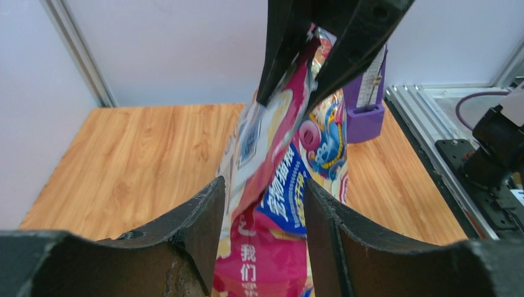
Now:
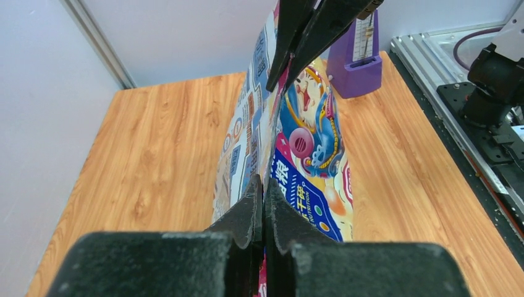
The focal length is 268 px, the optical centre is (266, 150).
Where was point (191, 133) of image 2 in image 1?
[176, 166]
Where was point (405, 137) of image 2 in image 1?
[407, 192]
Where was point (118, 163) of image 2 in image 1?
[84, 193]
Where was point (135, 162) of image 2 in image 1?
[105, 194]
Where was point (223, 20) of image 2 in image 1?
[222, 49]
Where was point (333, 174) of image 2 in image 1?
moved
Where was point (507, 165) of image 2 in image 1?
[512, 232]
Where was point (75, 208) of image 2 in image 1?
hidden
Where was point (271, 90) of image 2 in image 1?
moved
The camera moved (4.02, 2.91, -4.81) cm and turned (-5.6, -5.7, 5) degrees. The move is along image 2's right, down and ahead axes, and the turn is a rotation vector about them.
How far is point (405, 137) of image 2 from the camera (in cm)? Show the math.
In image 1: (407, 192)
Lens distortion: small
Corrected for the turn = (407, 192) rotated by (5.6, 5.7, -5) degrees = (444, 153)
Disparity in x = 444 − 405 = 39 px
Pixels from centre = 444 − 266 = 178 px
Depth = (focal length × move right − pixels from centre × move ahead) ÷ disparity = (268 × 4.02 − 178 × (-4.81)) ÷ 39 = (1077.36 − (-856.18)) ÷ 39 = 1933.54 ÷ 39 = 49.6 cm
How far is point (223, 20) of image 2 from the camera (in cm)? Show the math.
In image 1: (222, 49)
Lens distortion: small
Corrected for the turn = (222, 49) rotated by (5.6, 5.7, -5) degrees = (238, 23)
Disparity in x = 238 − 223 = 15 px
Pixels from centre = 238 − 266 = -28 px
Depth = (focal length × move right − pixels from centre × move ahead) ÷ disparity = (268 × 4.02 − (-28) × (-4.81)) ÷ 15 = (1077.36 − 134.68) ÷ 15 = 942.68 ÷ 15 = 62.8 cm
